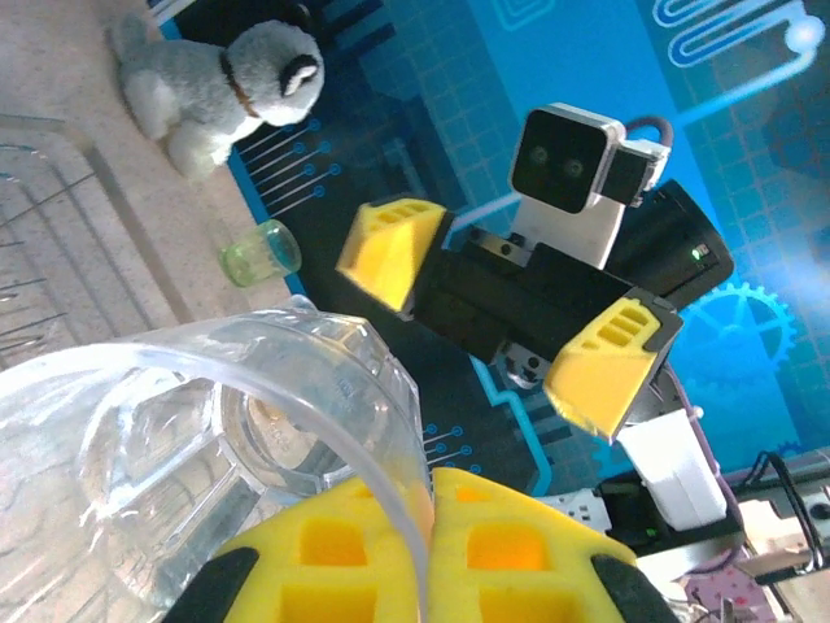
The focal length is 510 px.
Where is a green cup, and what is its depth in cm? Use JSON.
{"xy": [266, 253], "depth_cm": 63.6}
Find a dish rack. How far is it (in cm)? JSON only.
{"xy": [79, 258], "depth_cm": 45.1}
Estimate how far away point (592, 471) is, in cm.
81.0
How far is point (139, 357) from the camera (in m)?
0.07
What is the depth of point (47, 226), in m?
0.43
